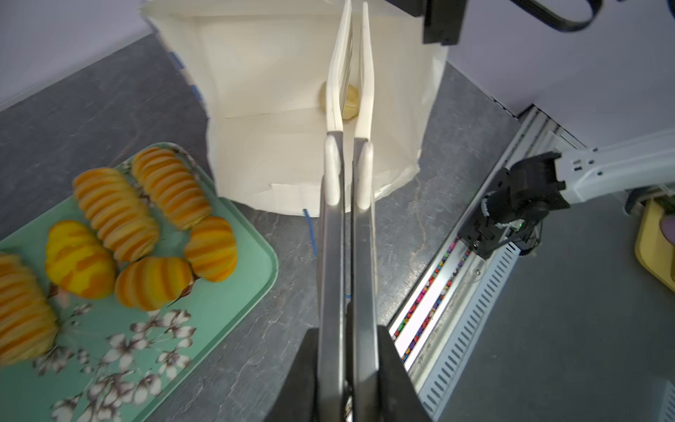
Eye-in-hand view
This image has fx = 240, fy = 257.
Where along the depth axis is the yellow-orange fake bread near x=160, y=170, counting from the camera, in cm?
36.6

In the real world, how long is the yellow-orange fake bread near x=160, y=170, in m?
0.142

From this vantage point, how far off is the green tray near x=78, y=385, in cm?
30.8

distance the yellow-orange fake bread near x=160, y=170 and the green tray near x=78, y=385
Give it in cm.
28.3

